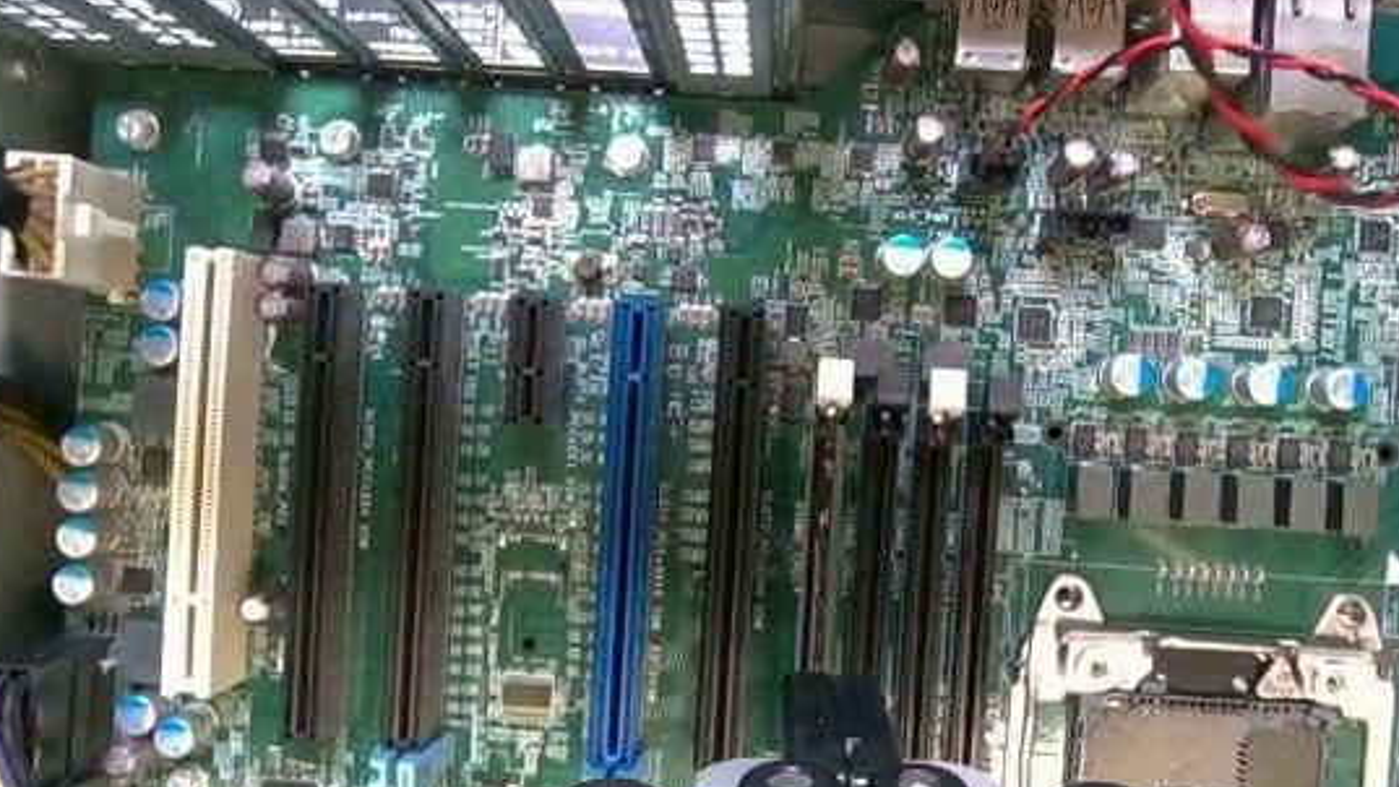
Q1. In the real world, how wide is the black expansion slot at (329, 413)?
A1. My estimate is 1.2cm.

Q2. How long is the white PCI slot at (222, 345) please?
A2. 8.5cm, roughly.

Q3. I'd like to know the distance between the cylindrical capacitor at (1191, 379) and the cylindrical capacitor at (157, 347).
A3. Around 20.1cm, point to point.

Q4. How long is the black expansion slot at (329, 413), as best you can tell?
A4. Maybe 8.8cm.

